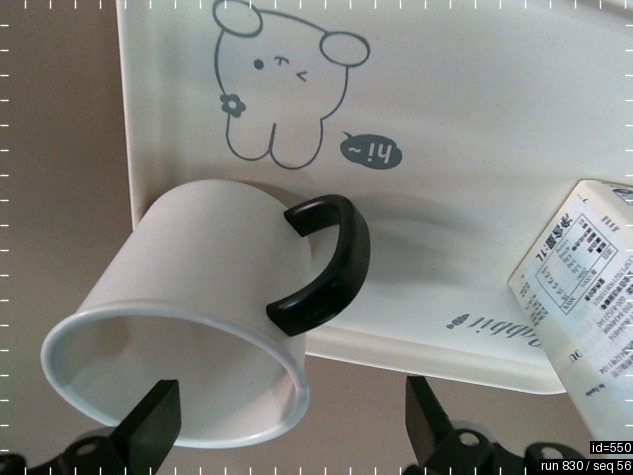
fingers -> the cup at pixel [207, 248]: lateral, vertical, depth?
1.2 in to the left, 2.4 in up and 0.7 in back.
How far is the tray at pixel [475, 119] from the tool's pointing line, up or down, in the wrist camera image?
Approximately 4.5 in up.
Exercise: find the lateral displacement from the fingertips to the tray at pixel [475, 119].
Something like 3.0 in to the right.
